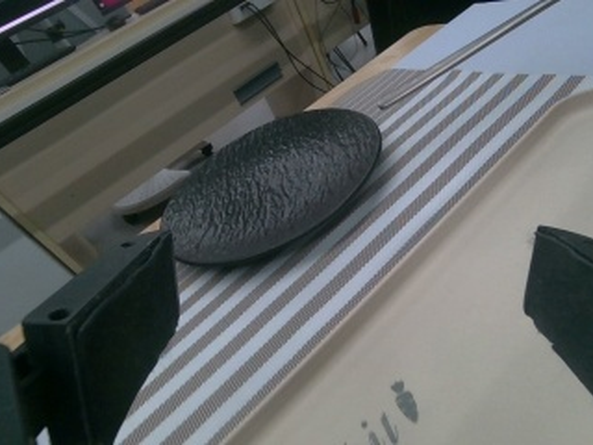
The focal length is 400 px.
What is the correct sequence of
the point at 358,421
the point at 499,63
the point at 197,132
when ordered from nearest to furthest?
the point at 358,421 → the point at 499,63 → the point at 197,132

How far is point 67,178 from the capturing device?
1.26 metres

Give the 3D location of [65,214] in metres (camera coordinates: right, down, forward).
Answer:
(-0.729, -0.027, 1.290)

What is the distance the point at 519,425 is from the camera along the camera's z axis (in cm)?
15.4

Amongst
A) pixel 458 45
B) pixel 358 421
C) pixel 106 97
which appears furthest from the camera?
pixel 106 97

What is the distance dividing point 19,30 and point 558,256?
5.894ft

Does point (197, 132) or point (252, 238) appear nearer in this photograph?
point (252, 238)

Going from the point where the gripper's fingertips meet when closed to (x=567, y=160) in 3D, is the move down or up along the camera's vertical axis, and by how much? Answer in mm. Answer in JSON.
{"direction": "up", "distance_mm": 46}

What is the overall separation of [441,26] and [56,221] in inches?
48.66

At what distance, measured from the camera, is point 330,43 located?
1617mm

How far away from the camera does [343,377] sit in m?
0.20

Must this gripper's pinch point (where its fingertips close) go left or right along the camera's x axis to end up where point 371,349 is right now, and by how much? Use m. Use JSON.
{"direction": "right", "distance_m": 0.025}

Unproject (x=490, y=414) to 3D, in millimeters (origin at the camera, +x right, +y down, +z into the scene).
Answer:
(79, 78, 161)

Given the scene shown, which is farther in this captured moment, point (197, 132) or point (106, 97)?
point (197, 132)

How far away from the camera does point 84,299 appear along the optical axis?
0.07 metres

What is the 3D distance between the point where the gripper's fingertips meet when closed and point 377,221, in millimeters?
173

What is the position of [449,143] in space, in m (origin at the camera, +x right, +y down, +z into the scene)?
(0.121, -0.062, 0.313)

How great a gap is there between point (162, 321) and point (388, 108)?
0.36 metres

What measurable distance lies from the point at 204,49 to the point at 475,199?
1.31 m

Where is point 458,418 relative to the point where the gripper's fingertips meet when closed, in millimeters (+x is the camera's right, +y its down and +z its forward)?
(54, 75, 52)

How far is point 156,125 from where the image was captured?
136.2 cm

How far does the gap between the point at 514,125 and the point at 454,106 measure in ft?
0.22

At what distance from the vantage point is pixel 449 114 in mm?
345

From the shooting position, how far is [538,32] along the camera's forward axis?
15.39 inches

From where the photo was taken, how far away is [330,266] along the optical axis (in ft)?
0.87

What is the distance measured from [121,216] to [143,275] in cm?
201.8

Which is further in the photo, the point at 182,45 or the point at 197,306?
the point at 182,45
